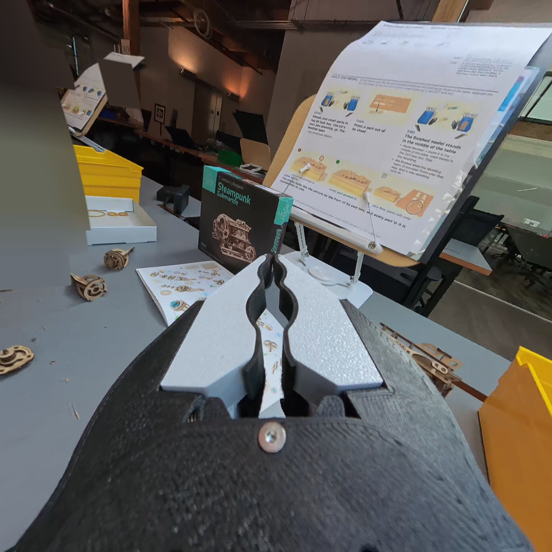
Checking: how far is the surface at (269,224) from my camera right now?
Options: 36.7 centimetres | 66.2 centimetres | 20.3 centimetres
36.7 centimetres
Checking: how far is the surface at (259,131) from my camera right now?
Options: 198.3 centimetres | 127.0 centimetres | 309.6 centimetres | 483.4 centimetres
198.3 centimetres
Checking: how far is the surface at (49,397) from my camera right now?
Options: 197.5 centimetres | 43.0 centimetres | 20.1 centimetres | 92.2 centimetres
20.1 centimetres
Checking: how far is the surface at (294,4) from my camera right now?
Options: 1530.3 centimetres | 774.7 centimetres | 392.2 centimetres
392.2 centimetres
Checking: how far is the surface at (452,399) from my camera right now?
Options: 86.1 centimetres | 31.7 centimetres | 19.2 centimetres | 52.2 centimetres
31.7 centimetres
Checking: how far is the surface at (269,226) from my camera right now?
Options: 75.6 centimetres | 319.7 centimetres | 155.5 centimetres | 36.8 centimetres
36.8 centimetres
